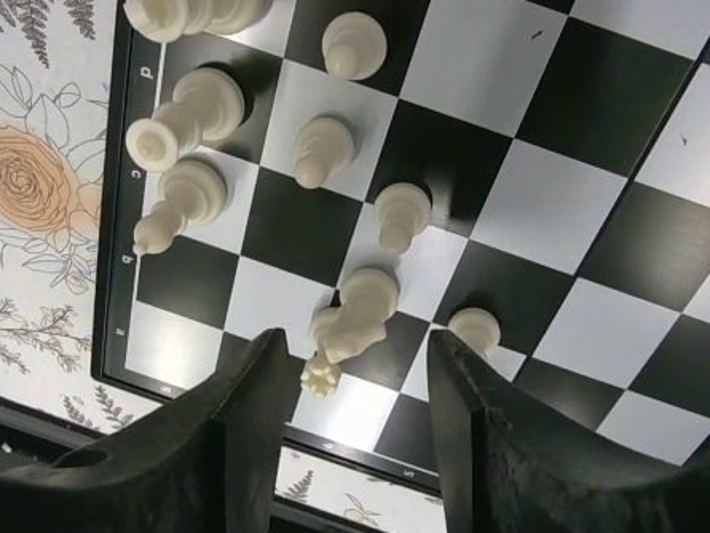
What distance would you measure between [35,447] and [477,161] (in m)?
0.25

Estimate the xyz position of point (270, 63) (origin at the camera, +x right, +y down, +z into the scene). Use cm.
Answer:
(-2.2, -5.3, 16.3)

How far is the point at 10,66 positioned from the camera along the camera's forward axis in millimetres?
195

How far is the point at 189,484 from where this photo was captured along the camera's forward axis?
0.07 metres

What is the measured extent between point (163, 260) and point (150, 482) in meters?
0.15

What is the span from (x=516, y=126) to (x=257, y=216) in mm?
78

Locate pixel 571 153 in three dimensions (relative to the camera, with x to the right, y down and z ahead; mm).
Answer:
(56, -29, 160)

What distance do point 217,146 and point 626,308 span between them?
12.6 centimetres

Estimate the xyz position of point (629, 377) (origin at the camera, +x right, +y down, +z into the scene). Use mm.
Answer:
(85, 34, 192)

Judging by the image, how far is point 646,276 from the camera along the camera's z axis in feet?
0.57

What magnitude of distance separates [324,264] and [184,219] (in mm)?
45

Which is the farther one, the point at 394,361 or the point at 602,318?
the point at 394,361

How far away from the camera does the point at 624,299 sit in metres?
0.18

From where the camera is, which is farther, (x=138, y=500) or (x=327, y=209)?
(x=327, y=209)

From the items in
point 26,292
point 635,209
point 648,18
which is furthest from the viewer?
point 26,292

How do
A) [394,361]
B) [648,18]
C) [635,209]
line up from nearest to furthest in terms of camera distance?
[648,18] < [635,209] < [394,361]

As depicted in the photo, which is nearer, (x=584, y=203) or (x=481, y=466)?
(x=481, y=466)

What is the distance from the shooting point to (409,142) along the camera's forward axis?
6.57 inches

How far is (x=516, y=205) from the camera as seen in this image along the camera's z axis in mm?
170

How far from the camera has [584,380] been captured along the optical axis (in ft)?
0.64

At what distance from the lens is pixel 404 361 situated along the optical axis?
0.20 meters

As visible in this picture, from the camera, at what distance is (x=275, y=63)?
6.41 inches
